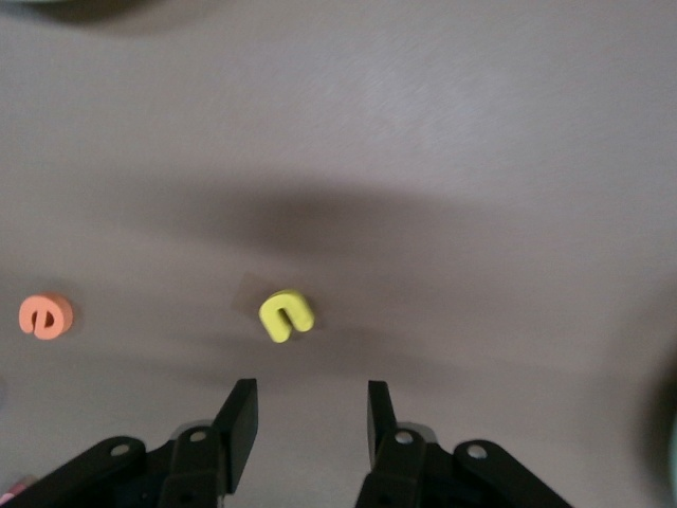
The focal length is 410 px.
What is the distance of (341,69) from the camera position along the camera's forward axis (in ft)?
0.63

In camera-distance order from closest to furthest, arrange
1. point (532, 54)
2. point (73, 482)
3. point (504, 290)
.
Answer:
1. point (73, 482)
2. point (532, 54)
3. point (504, 290)

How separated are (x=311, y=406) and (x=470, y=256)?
121 millimetres

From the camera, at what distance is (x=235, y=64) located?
0.19m

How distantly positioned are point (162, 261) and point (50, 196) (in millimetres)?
67

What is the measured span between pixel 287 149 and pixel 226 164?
0.103 feet

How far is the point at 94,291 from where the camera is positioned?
224 mm

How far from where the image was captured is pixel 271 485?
9.69 inches

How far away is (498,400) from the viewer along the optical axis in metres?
0.23

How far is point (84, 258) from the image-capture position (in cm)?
22.0

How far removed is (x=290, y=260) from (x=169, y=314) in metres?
0.07

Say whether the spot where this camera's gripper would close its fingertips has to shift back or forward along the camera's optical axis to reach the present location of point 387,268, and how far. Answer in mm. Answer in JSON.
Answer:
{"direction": "forward", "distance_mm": 48}

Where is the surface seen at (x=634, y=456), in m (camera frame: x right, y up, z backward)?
(0.164, -0.113, -0.227)

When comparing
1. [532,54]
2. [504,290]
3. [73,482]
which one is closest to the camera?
[73,482]

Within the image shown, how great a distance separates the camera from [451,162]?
0.650 feet

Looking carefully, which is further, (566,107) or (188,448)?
(566,107)

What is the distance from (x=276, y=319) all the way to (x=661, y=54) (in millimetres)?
218

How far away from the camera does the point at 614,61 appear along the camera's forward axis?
18.4 cm

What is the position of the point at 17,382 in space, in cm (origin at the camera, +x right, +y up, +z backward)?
(-19.2, -7.5, -24.0)

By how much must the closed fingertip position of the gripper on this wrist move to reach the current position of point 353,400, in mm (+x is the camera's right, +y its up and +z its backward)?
(18, -22, -67)

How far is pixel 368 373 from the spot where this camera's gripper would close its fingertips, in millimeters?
68

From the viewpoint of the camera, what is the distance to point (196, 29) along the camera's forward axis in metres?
0.19

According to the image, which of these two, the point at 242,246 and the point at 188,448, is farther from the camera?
the point at 242,246

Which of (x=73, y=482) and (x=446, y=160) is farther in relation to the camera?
(x=446, y=160)

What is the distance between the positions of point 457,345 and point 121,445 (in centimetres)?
16.5

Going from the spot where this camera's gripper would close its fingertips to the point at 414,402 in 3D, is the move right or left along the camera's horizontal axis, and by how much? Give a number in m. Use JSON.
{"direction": "right", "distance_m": 0.052}

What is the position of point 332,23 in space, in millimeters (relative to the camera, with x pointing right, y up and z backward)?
(-4, 107, -187)
